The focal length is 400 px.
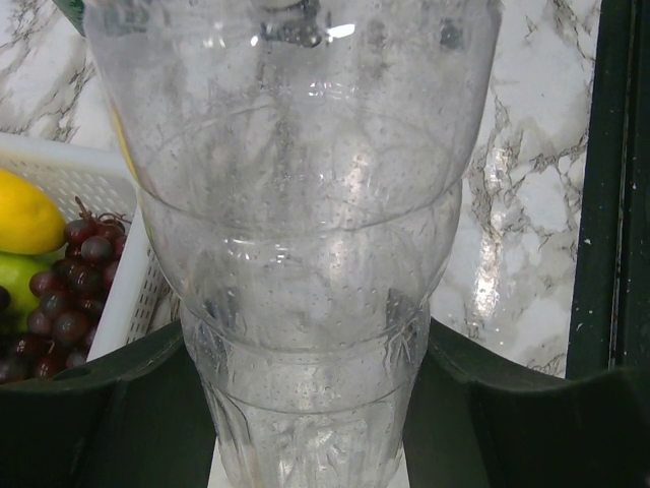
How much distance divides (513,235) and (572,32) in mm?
215

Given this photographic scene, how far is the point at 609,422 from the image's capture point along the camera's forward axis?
0.035 meters

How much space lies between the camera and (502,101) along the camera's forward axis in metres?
0.359

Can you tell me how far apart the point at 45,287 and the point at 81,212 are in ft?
0.214

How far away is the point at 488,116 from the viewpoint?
1.167 feet

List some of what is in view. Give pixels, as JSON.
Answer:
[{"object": "bottle", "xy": [305, 254]}]

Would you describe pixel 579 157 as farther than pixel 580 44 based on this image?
No

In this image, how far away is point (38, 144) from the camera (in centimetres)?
26.4

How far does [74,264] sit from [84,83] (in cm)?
23.9

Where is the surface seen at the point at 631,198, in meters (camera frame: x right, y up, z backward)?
(0.253, 0.042, -0.327)

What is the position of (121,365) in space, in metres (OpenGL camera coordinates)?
(-0.042, -0.024, -0.080)

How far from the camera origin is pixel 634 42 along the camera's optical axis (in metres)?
0.369

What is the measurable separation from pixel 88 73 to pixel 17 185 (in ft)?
0.667

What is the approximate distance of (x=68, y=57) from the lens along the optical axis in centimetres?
42.2

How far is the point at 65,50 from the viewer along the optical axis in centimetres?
42.5

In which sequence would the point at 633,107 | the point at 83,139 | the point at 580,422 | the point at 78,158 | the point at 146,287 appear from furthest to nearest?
the point at 83,139 > the point at 633,107 > the point at 146,287 > the point at 78,158 > the point at 580,422

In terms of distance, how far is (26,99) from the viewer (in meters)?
0.411

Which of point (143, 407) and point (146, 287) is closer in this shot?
point (143, 407)
